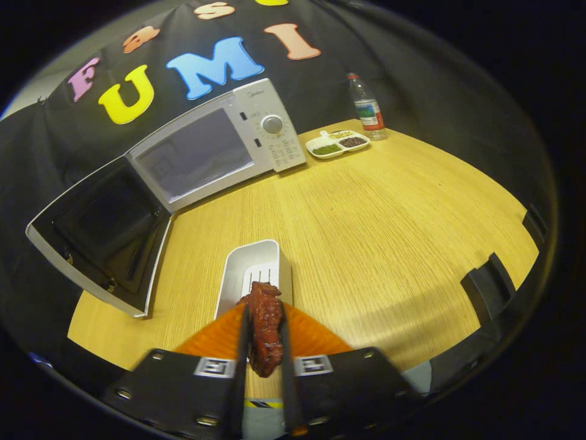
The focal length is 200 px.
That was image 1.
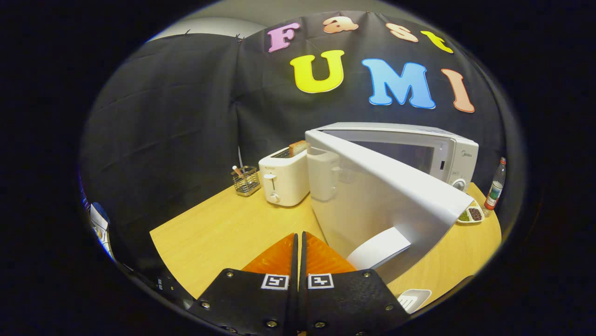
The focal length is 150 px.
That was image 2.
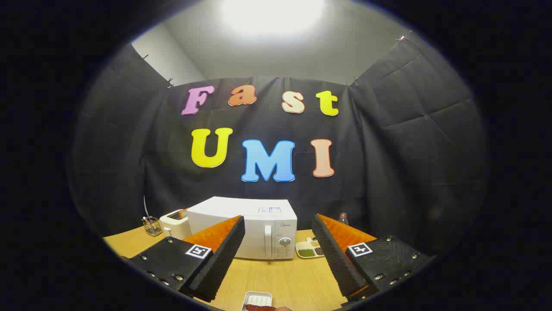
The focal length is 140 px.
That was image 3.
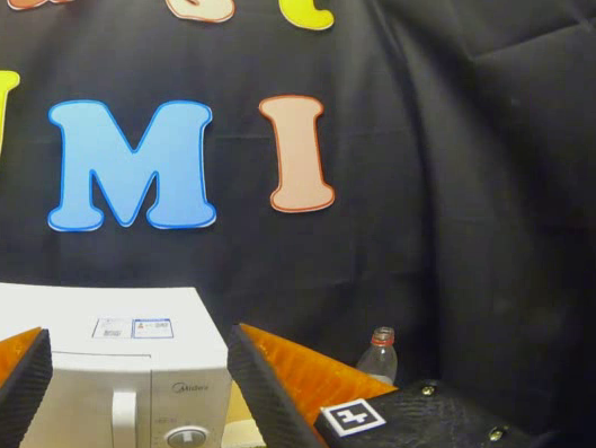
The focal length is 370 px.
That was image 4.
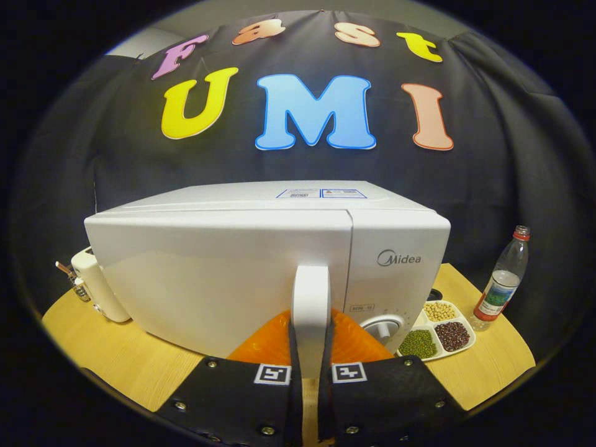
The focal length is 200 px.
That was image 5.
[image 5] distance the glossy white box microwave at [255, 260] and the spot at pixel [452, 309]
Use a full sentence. A straight line from the glossy white box microwave at [255, 260] to the spot at pixel [452, 309] would be 34.9 cm long.
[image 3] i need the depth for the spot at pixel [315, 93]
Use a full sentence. Along the camera's viewing axis, the spot at pixel [315, 93] is 101.0 cm out.
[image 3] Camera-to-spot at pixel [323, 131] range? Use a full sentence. The camera sees the spot at pixel [323, 131] at a depth of 94.4 cm.
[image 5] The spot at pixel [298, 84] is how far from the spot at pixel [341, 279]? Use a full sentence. The distance from the spot at pixel [341, 279] to the spot at pixel [298, 84] is 63.9 cm.
